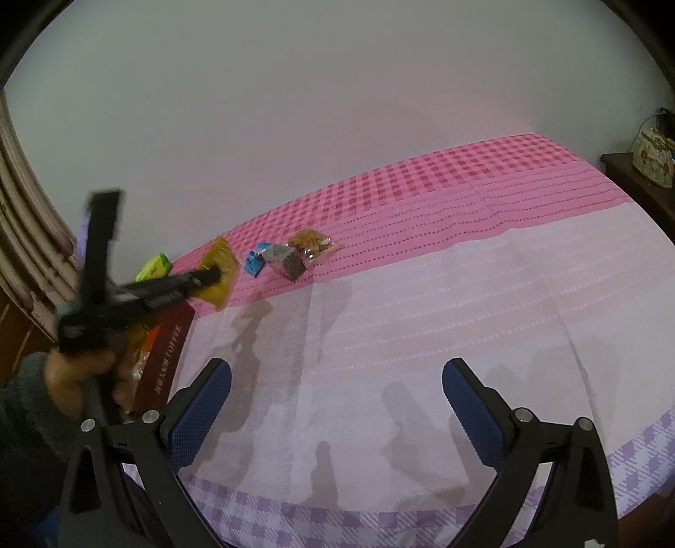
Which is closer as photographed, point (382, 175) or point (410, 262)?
point (410, 262)

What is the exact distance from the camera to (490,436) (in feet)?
0.199

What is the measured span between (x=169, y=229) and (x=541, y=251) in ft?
2.719

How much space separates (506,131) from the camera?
0.377 meters

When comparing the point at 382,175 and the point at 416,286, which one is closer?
the point at 416,286

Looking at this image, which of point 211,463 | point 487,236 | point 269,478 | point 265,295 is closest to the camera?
point 269,478

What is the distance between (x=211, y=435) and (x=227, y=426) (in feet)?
0.086

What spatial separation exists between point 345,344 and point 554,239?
24.6cm

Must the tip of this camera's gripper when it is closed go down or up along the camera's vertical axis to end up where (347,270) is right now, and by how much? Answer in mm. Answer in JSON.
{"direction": "up", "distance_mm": 55}

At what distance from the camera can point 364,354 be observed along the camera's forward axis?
8.64 inches

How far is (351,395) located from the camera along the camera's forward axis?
0.198 meters

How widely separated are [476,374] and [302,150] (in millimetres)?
489

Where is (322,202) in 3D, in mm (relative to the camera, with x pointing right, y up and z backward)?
(-25, 157, -472)

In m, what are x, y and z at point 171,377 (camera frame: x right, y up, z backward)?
(-0.242, -0.133, -0.309)

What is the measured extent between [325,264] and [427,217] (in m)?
0.145

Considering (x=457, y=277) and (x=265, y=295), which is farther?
(x=265, y=295)

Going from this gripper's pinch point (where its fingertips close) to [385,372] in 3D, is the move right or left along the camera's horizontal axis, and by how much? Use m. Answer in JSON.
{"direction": "right", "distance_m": 0.038}

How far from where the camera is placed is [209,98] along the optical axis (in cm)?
38.1

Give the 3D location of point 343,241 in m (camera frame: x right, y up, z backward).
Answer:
(0.010, 0.061, -0.351)

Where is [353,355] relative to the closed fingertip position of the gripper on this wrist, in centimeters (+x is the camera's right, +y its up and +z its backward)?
(1.4, -2.5, -9.5)

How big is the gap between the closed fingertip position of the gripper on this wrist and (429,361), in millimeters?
96

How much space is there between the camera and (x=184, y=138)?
1.455 feet

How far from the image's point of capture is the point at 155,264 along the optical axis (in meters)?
0.617

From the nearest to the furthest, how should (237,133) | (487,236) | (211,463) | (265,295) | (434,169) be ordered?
(211,463), (487,236), (265,295), (434,169), (237,133)

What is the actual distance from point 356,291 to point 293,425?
151mm

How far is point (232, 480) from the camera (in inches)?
6.88

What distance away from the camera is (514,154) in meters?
0.331
